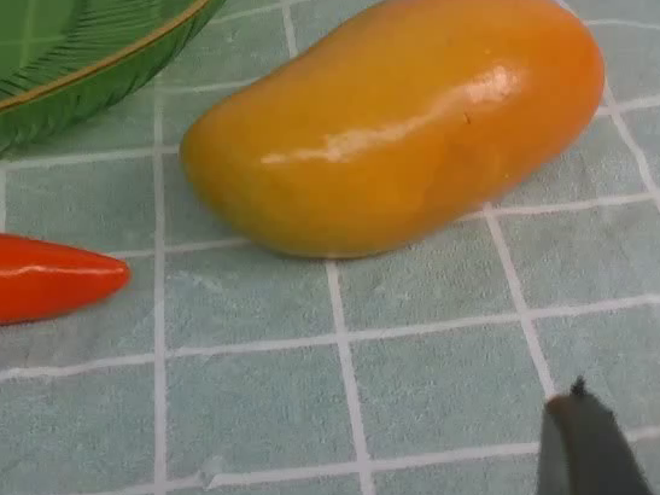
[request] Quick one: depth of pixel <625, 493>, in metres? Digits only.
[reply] 0.093
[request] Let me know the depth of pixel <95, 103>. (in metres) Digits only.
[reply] 0.333
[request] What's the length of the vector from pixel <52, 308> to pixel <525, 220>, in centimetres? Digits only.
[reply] 13.4
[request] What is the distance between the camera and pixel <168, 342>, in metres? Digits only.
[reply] 0.289
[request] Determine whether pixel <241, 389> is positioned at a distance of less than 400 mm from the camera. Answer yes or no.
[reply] yes
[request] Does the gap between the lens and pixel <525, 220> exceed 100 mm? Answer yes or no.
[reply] yes
